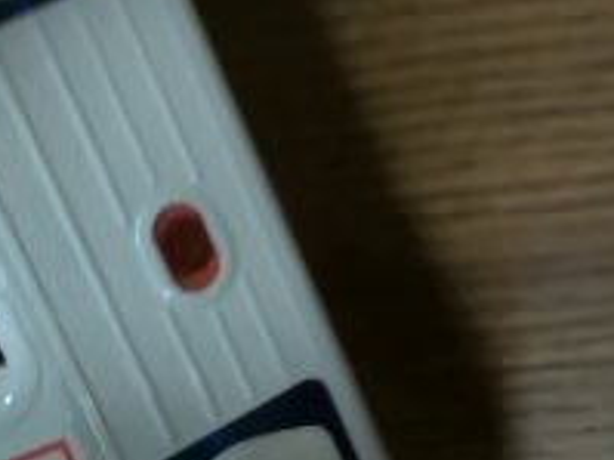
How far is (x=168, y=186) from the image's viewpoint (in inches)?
3.10

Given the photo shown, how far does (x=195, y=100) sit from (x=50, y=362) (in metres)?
0.024

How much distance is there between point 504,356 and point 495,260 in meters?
0.010

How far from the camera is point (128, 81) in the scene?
77 millimetres

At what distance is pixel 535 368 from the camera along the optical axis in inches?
4.46

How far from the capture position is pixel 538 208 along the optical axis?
110 millimetres

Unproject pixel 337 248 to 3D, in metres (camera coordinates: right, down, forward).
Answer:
(0.003, 0.002, 0.108)

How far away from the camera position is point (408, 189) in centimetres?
10.7

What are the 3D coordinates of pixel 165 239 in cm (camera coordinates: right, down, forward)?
(-1.2, 0.1, 8.0)

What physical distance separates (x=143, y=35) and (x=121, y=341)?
24 millimetres

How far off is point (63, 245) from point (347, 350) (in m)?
0.041

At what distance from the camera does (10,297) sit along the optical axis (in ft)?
0.255

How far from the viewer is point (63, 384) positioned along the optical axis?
7.9 cm

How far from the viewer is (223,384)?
0.083 metres

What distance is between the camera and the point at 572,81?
108 millimetres

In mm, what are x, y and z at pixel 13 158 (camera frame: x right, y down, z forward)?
(-23, -6, 76)
